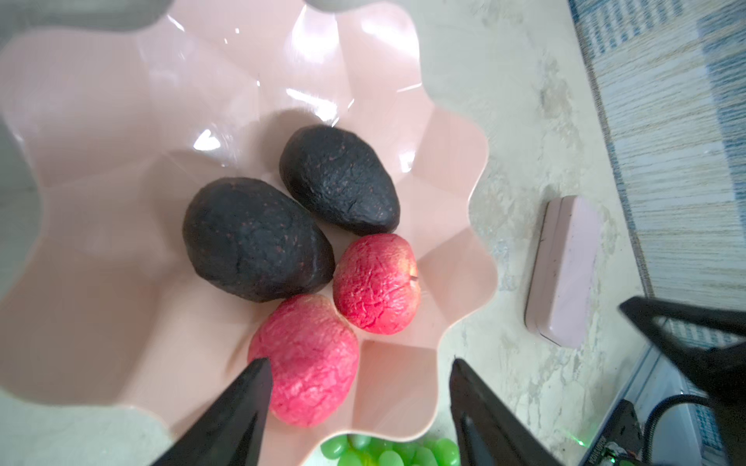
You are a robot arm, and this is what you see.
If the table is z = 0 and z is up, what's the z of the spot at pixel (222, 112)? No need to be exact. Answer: Approximately 26 mm
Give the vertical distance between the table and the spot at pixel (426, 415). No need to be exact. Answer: Approximately 70 mm
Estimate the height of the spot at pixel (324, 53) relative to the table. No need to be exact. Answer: Approximately 42 mm
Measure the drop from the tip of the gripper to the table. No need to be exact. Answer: Approximately 109 mm
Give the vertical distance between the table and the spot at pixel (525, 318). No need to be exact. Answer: Approximately 0 mm
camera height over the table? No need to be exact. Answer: Approximately 197 mm
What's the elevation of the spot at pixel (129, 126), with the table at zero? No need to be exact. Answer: Approximately 44 mm
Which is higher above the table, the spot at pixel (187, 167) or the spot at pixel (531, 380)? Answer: The spot at pixel (187, 167)
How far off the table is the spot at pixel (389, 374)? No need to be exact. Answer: Approximately 47 mm
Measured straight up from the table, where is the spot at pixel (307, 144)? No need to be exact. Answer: Approximately 50 mm
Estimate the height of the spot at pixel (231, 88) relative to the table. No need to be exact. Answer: Approximately 31 mm
